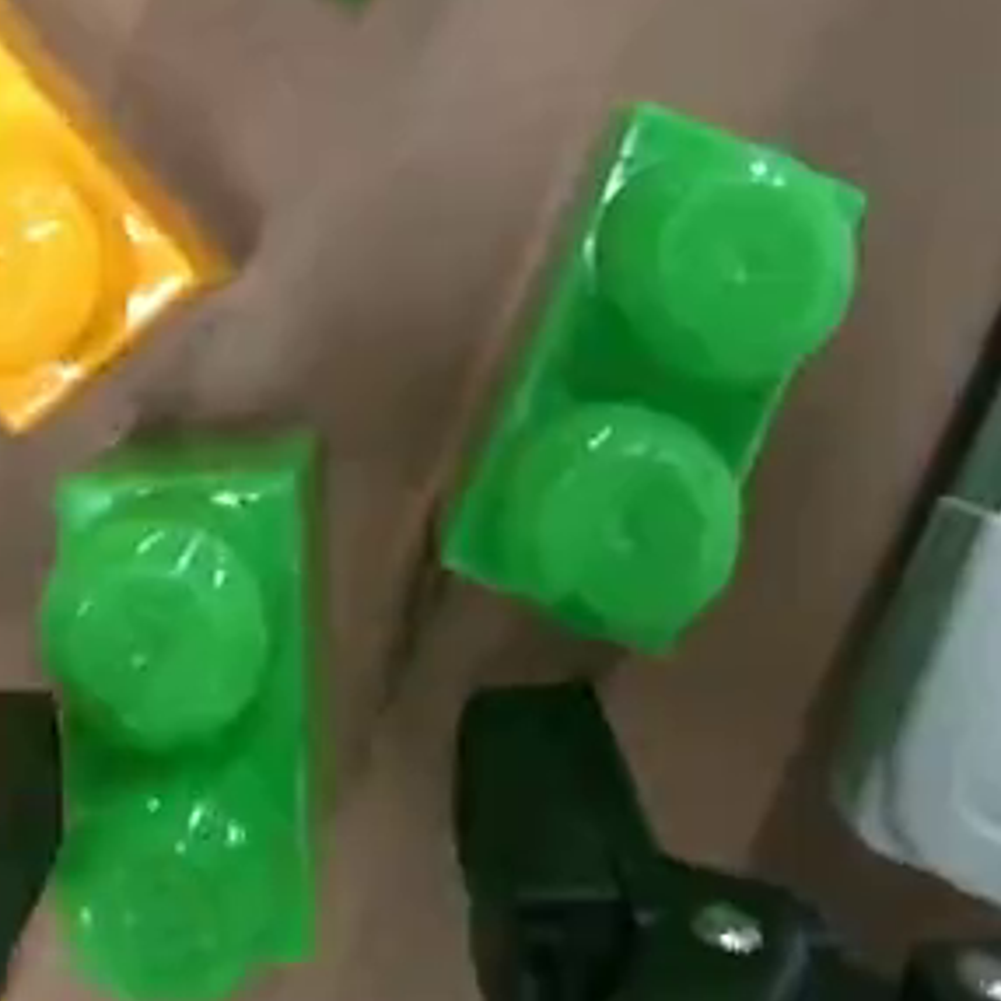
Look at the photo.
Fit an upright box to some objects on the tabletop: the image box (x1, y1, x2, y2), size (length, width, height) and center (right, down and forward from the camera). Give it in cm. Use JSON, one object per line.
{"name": "green toy block", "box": [441, 105, 864, 651], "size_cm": [6.0, 3.0, 5.5], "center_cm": [1.7, -1.7, 17.6]}

